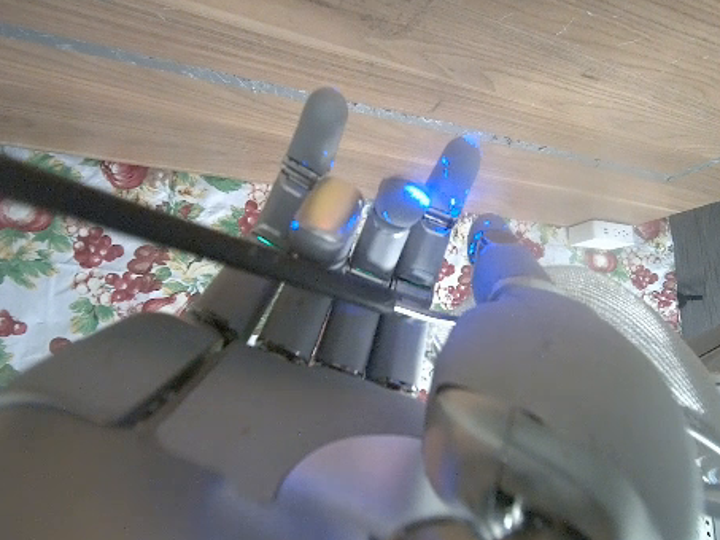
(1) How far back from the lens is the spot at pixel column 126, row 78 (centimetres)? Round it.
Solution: Close to 41 centimetres.
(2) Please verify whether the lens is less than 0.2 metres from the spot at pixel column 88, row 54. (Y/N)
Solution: N
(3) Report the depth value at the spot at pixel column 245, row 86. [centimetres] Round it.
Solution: That's 41 centimetres.
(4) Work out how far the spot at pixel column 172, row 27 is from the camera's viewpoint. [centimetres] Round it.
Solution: The depth is 34 centimetres.
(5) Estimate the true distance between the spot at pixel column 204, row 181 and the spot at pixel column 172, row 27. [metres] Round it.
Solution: They're about 0.31 metres apart.
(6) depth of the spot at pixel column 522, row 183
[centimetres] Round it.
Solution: 62 centimetres.
